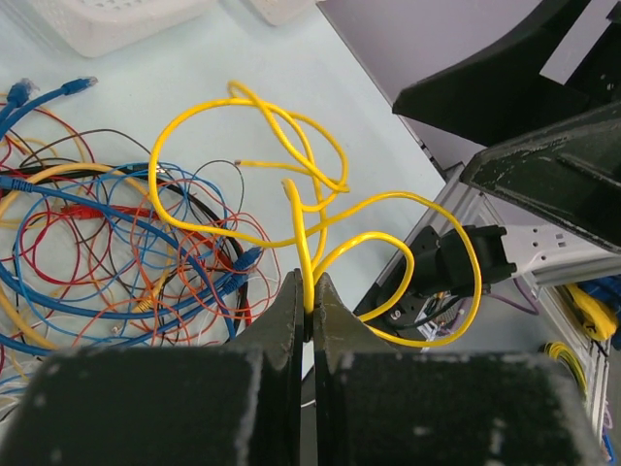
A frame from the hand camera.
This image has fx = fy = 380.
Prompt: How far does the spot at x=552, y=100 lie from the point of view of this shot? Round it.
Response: roughly 0.21 m

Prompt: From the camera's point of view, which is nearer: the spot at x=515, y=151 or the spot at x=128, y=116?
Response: the spot at x=515, y=151

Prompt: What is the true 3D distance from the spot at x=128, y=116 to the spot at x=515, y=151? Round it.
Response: roughly 0.40 m

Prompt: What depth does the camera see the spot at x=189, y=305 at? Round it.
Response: roughly 0.38 m

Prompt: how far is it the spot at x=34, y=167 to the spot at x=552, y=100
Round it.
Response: roughly 0.40 m

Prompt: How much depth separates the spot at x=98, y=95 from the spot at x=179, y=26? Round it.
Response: roughly 0.08 m

